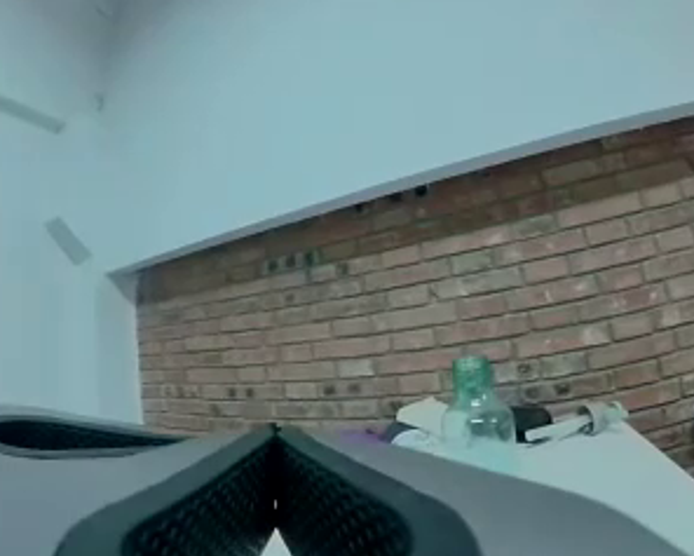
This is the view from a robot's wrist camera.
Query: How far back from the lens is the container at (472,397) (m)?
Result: Somewhere near 0.576 m.
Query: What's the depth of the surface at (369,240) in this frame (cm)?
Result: Estimated at 101.2 cm.
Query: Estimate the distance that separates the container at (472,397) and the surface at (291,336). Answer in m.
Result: About 0.609 m.
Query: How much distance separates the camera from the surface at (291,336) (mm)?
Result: Roughly 1058 mm.
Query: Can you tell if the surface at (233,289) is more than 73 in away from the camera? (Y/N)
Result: N.
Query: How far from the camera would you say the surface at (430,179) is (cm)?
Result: Roughly 88.1 cm from the viewpoint.
